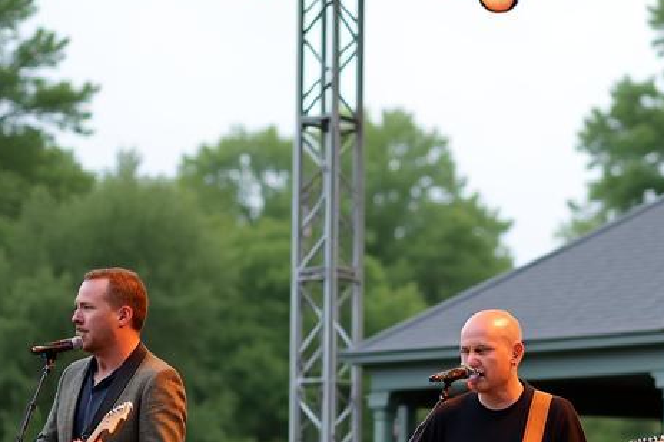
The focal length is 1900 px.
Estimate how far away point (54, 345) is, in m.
7.16
